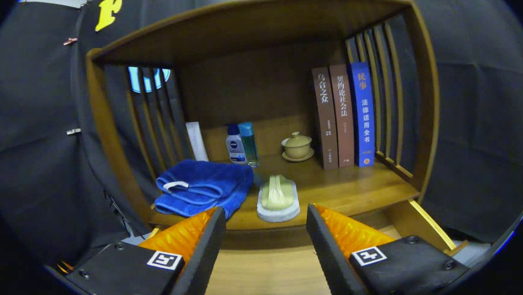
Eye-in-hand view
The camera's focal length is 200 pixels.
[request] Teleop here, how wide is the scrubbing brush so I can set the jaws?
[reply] 7.0 centimeters
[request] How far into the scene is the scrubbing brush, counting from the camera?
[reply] 30.3 centimeters
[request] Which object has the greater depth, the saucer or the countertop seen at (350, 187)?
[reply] the saucer
